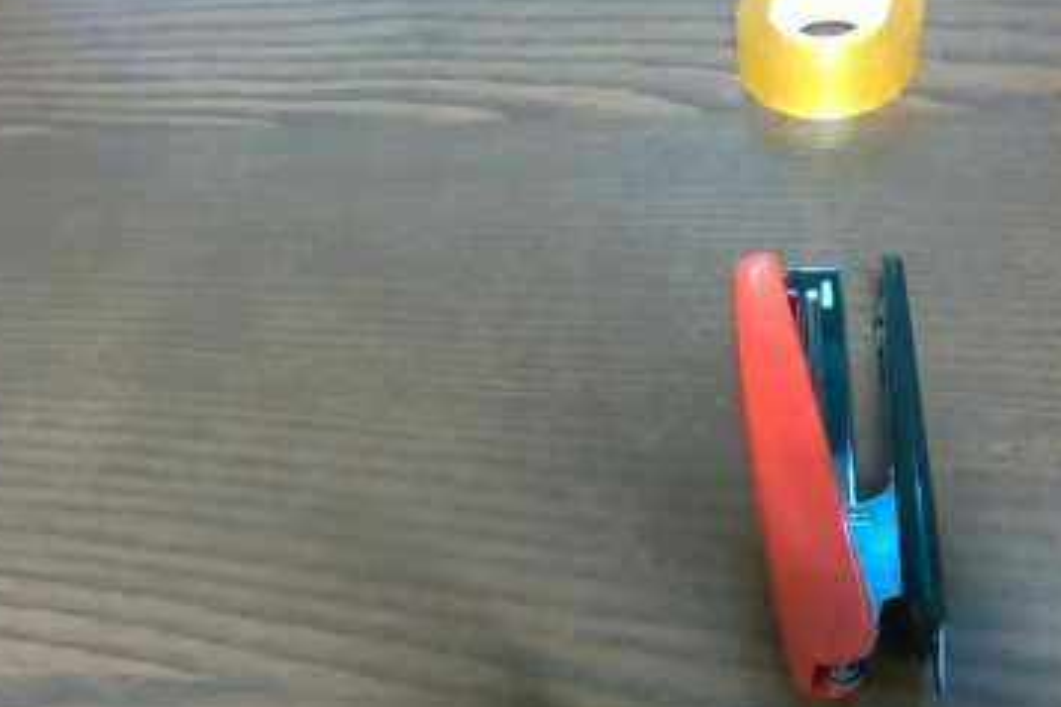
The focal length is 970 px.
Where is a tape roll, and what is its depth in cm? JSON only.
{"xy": [836, 1], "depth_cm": 27.6}
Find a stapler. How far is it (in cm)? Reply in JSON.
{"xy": [854, 574], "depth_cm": 17.8}
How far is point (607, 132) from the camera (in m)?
0.287
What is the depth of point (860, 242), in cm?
25.1
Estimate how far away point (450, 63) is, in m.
0.315
